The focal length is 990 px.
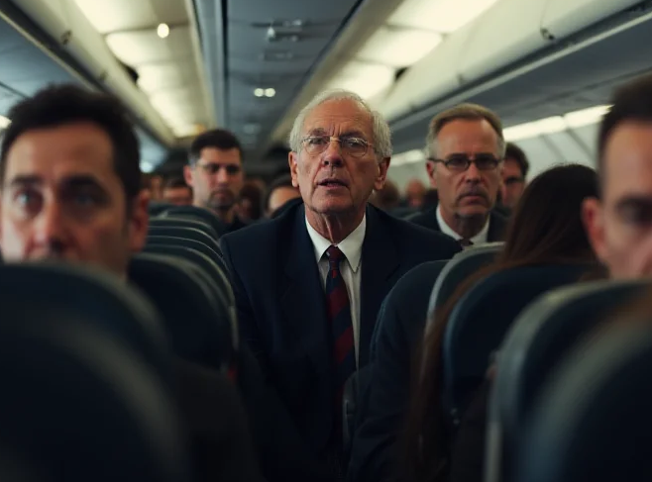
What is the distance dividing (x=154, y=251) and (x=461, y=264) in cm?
90

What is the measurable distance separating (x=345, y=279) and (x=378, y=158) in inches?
25.5

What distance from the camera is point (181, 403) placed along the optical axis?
1.82 m

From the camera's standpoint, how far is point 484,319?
2.27 metres

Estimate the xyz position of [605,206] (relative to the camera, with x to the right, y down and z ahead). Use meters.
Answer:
(0.58, -0.07, 2.03)

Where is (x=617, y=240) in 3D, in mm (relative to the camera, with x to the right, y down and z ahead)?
(588, -2, 1980)

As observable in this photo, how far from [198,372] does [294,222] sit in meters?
2.29

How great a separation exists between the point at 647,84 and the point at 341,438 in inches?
81.0

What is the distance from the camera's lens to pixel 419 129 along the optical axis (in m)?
16.2

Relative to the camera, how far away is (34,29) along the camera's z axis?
7959 millimetres

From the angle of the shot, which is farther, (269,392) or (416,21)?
(416,21)

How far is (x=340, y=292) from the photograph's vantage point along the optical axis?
3.89m

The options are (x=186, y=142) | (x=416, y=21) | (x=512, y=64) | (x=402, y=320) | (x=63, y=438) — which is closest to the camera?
(x=63, y=438)

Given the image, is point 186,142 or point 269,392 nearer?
point 269,392

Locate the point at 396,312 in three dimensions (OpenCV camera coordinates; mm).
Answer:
(215, 216, 2996)

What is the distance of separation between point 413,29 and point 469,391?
9602 mm

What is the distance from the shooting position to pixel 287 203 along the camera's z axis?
4.77 m

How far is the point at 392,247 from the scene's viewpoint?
13.2 ft

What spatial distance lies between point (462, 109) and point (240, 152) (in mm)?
2930

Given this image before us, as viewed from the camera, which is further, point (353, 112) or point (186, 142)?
point (186, 142)

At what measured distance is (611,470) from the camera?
111cm

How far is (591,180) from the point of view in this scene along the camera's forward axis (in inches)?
98.4

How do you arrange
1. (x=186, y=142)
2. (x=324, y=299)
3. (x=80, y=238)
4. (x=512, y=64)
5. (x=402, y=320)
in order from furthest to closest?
(x=186, y=142), (x=512, y=64), (x=324, y=299), (x=402, y=320), (x=80, y=238)
